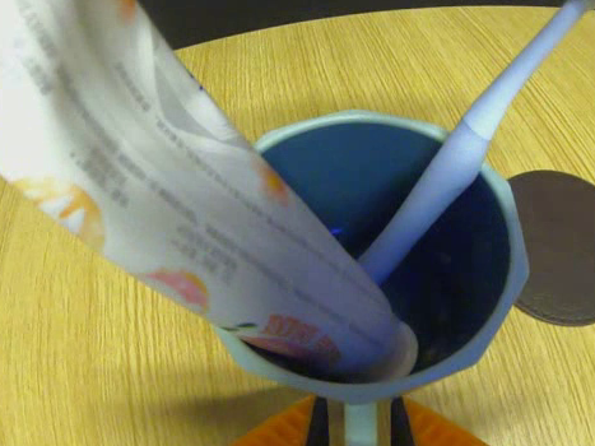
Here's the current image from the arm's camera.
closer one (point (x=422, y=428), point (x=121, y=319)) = point (x=422, y=428)
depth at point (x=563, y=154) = 219 millimetres
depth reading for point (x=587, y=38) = 276 millimetres
